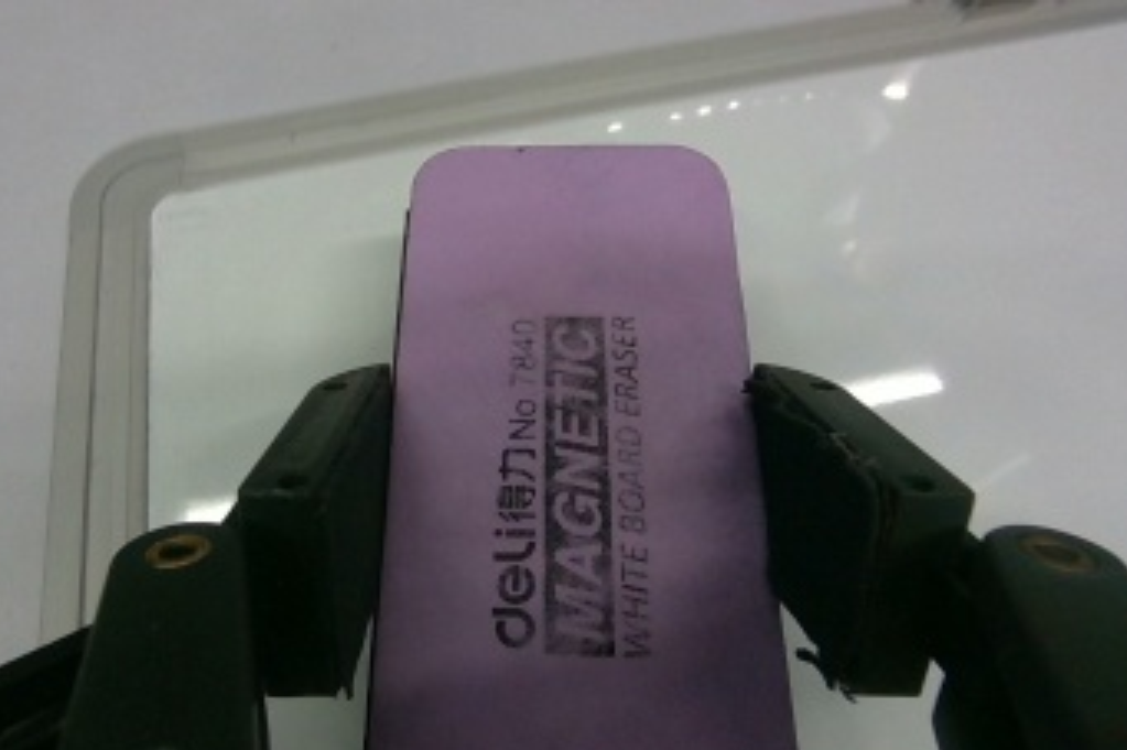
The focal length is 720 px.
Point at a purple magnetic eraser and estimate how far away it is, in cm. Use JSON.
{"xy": [576, 669], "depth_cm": 7.6}
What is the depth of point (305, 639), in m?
0.07
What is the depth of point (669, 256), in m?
0.10
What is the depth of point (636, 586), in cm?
8.0
